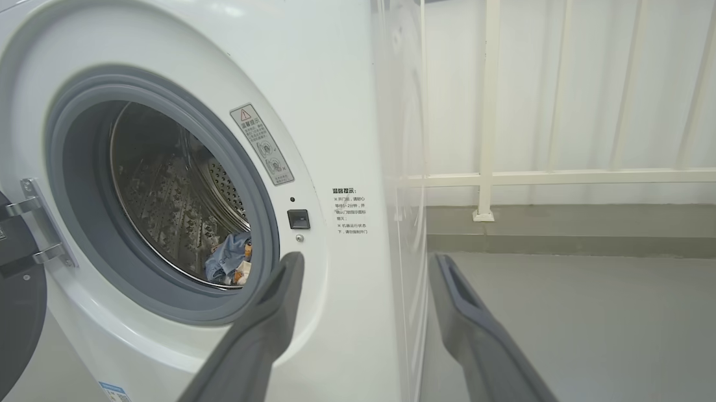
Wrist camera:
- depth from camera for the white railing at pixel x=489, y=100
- 97.6 centimetres
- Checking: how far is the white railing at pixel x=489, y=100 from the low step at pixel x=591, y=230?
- 52.2 centimetres
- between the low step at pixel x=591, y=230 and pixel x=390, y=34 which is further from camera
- the low step at pixel x=591, y=230
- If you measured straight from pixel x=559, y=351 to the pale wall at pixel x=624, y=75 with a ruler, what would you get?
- 80.2 centimetres
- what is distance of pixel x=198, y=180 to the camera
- 74.5 centimetres
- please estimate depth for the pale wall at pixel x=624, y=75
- 90.7 centimetres
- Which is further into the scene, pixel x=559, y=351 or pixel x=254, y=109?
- pixel x=559, y=351
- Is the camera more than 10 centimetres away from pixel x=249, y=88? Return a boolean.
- true
